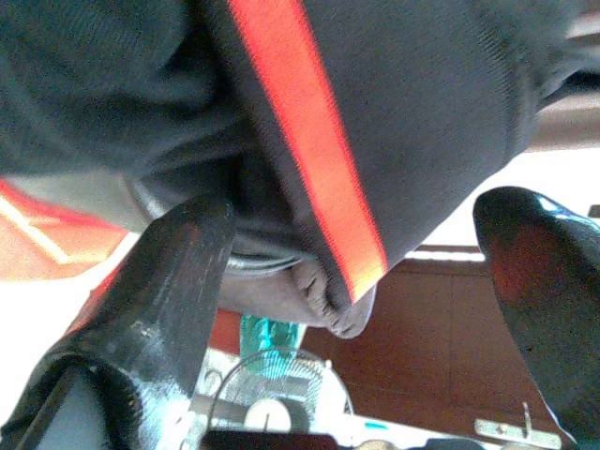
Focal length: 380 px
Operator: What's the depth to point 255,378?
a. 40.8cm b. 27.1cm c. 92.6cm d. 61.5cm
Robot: c
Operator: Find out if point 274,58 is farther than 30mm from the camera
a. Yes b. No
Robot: a
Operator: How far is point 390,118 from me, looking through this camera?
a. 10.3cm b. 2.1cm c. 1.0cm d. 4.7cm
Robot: a
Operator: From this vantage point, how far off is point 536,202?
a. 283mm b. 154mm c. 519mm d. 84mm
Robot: d
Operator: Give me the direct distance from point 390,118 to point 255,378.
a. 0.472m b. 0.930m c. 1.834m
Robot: b
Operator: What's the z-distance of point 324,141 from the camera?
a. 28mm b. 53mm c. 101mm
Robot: c
